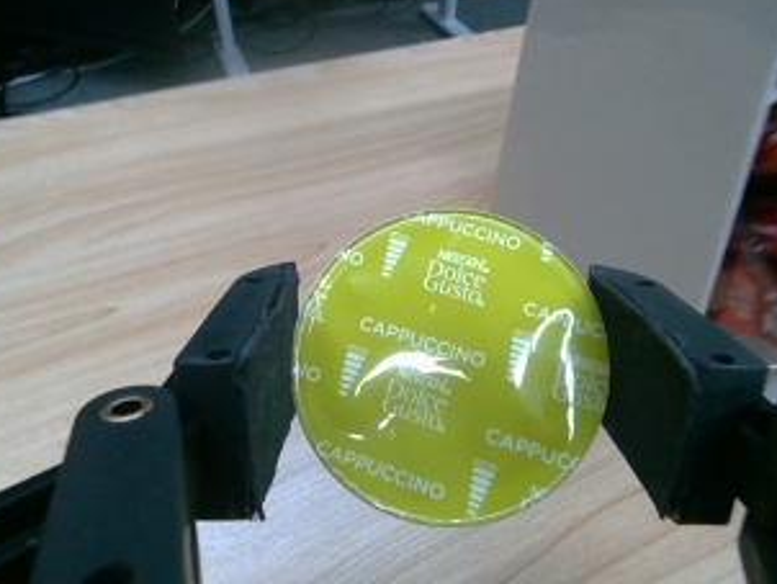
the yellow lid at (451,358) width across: 4.9cm
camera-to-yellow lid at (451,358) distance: 8.6cm
